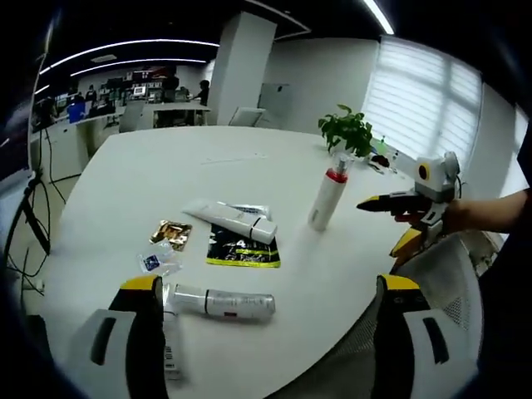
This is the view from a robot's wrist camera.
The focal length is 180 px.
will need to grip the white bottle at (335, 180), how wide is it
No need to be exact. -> Approximately 0.04 m.
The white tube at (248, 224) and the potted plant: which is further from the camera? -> The potted plant sits farther back.
